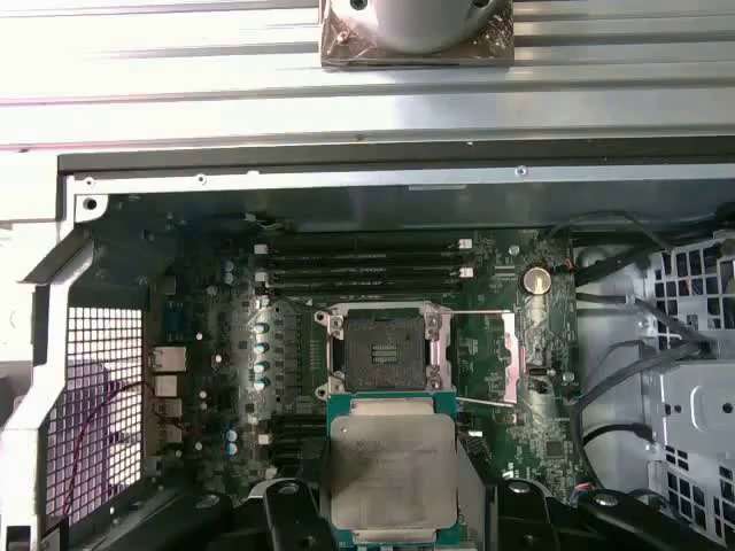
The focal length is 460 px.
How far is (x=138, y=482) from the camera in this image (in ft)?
0.958

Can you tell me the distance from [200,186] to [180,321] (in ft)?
0.561

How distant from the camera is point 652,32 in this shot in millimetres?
375

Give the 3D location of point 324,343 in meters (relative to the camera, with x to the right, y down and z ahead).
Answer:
(-0.030, 0.047, 0.337)

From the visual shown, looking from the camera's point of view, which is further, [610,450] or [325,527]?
[610,450]

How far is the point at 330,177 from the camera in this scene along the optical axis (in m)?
0.195

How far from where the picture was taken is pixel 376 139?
1.235ft

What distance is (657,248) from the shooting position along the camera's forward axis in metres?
0.334

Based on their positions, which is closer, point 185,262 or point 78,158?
point 78,158

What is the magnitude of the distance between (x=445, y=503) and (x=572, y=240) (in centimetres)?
26.4

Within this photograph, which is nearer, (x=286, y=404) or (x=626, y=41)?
(x=286, y=404)

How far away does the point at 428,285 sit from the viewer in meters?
0.338

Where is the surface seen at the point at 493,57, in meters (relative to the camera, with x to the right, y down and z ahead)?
(0.104, -0.180, 0.365)

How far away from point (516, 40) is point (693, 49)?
0.145 meters

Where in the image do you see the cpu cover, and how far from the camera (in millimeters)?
(512, 355), 332 millimeters

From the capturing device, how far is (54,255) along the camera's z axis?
20.2cm

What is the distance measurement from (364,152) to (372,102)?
0.204 metres

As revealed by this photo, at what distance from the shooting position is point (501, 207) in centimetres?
28.0

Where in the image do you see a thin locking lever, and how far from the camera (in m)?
(488, 403), 0.330 m
